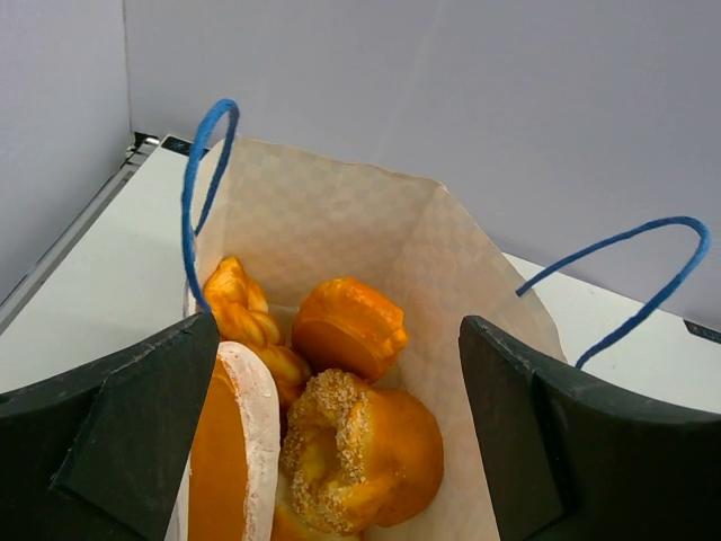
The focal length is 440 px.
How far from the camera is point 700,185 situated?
651 mm

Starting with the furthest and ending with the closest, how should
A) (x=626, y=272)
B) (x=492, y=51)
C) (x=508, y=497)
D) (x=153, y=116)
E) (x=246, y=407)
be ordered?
(x=626, y=272), (x=153, y=116), (x=492, y=51), (x=246, y=407), (x=508, y=497)

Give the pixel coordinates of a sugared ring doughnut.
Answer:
(328,445)

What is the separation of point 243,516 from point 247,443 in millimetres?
51

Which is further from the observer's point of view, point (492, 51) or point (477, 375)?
point (492, 51)

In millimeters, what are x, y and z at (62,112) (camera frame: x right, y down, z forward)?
(-331, -186, 500)

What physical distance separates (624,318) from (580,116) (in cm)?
37.9

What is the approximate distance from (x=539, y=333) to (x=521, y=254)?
0.555m

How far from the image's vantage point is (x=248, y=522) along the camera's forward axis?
1.022 feet

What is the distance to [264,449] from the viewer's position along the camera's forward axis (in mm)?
326

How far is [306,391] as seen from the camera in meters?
0.378

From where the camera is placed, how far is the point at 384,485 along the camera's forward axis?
1.036 ft

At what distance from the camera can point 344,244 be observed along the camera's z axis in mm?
384

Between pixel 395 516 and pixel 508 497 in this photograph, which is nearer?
pixel 508 497

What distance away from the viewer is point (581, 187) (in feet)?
2.232

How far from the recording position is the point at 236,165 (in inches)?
12.80

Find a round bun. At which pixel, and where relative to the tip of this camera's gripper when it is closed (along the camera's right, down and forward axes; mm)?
(350,327), offset (4, 22, 177)

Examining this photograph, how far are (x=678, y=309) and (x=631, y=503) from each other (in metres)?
0.965

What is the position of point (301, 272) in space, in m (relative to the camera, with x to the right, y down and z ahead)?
(-0.047, -0.002, 0.412)
